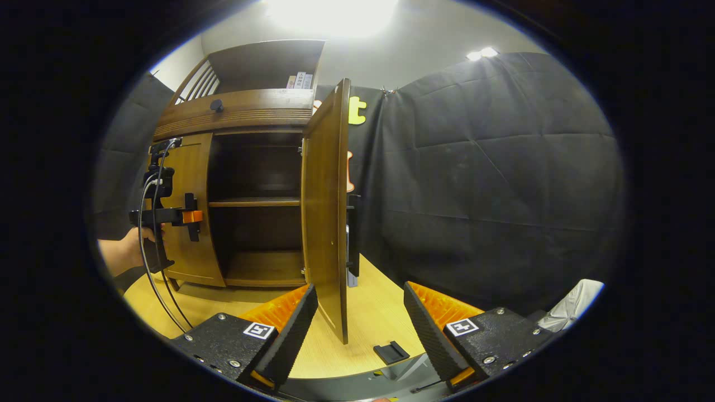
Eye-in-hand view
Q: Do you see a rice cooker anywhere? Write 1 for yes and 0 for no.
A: 0
Q: is there a shelf here
Write 1 for yes and 0 for no.
A: 1
Q: Hey, which is nearer the camera, the shoe cabinet near (246, 111) or the point at (373, 206)? Tell me briefly.
A: The shoe cabinet near (246, 111), by the look of it.
Q: Which is nearer in depth, the point at (315, 137) or the point at (263, 188)? Tell me briefly.
A: I'd say the point at (315, 137).
